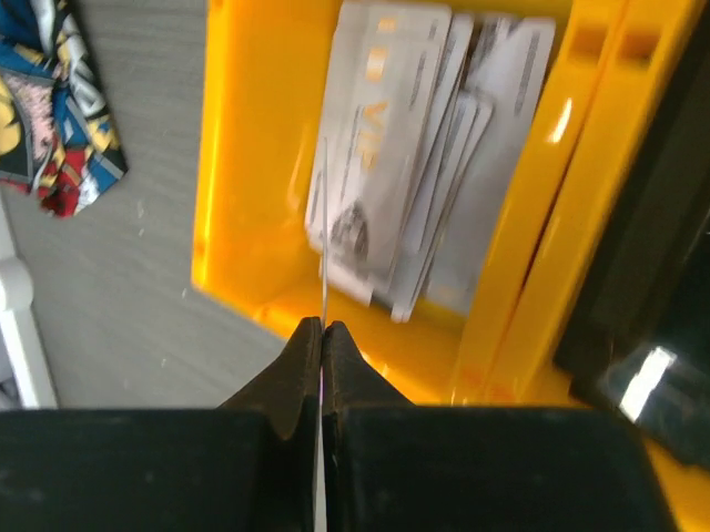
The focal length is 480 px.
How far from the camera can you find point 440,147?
17.1 centimetres

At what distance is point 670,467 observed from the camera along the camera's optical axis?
16.0cm

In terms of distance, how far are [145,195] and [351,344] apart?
256 mm

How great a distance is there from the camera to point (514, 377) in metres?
0.128

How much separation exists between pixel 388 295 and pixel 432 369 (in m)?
0.035

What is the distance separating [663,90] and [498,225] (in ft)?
0.233

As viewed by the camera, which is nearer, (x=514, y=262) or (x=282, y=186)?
(x=514, y=262)

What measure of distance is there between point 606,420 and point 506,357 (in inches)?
3.81

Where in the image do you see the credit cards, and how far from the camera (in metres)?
(388, 144), 0.181 metres

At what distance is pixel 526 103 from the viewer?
15.6 centimetres

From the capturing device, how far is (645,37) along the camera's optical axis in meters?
0.097

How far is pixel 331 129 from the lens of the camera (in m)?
0.196

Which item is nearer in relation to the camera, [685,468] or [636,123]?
[636,123]

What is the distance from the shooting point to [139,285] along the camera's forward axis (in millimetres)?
350

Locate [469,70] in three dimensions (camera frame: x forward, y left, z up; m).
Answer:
(0.162, -0.038, 0.065)

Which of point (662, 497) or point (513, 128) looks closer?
point (662, 497)

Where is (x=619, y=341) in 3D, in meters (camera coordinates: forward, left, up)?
(0.166, -0.090, -0.026)

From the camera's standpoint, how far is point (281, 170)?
0.640ft
